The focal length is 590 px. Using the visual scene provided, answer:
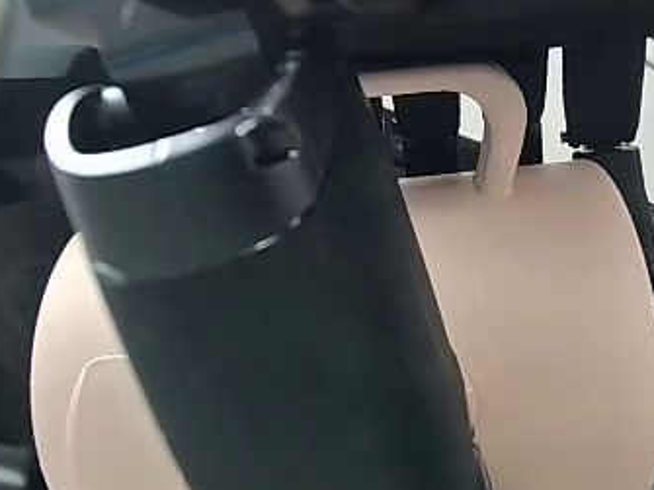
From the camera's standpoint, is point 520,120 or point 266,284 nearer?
point 266,284

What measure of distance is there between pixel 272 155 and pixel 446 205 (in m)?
0.059

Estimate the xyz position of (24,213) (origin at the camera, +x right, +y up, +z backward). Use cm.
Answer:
(-8.1, 0.9, -17.5)

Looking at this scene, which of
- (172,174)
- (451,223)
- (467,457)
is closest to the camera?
(172,174)

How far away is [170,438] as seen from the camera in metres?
0.070

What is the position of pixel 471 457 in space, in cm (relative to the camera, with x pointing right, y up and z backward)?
(1.9, -2.8, -7.8)

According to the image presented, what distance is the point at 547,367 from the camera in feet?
0.315

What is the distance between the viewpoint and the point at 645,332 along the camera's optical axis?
9.5 cm

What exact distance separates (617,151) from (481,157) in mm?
45

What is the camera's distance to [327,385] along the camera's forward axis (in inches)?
2.54

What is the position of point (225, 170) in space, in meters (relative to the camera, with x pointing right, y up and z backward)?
(-0.009, 0.007, -0.054)

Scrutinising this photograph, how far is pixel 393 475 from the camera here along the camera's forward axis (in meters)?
0.070

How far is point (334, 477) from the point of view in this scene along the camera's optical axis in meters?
0.069

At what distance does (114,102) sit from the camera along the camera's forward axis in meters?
0.062

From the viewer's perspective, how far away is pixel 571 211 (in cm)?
10.2

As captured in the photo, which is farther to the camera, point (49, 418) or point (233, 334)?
point (49, 418)

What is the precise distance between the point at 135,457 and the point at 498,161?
3.39 inches

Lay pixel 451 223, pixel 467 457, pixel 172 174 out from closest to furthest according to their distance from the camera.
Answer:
pixel 172 174
pixel 467 457
pixel 451 223

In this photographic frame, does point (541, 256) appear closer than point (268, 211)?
No

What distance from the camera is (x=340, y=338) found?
0.062 m

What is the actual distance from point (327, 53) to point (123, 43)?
1.9 centimetres

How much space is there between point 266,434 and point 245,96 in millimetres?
36
